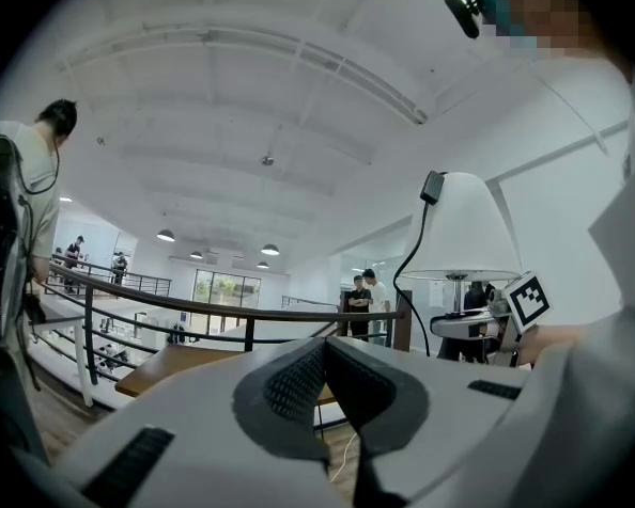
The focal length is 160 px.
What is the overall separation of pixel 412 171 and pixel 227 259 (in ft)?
21.883

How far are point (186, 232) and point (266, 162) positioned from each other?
5548 millimetres

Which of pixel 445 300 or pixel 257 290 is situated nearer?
pixel 445 300

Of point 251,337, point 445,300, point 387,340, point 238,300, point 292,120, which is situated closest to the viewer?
point 251,337

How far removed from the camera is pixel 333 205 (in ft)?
12.132

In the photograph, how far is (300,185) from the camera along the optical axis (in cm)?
350.8

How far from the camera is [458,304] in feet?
0.687

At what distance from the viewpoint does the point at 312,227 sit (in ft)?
15.624

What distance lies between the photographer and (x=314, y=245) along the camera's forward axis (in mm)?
4385

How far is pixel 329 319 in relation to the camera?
1248 millimetres

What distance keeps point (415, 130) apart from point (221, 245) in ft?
23.277

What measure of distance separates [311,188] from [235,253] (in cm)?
447.3

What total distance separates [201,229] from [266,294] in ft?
12.228

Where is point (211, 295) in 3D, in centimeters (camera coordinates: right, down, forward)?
(-455.2, 172.3, 608.5)

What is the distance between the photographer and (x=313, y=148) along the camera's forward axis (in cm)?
261.2

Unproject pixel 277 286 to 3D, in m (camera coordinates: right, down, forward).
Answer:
(-1.785, 1.443, 6.963)

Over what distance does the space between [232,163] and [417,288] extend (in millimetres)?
4980

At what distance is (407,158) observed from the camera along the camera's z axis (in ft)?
5.811

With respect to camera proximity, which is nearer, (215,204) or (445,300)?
(445,300)

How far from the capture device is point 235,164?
2.987 metres

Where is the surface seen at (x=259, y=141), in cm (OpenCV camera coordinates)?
(-104.9, -202.4, 248.9)

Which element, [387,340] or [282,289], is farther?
[282,289]

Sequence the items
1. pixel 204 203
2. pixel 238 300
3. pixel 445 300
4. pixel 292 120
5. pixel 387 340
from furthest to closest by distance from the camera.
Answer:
pixel 238 300
pixel 204 203
pixel 445 300
pixel 292 120
pixel 387 340
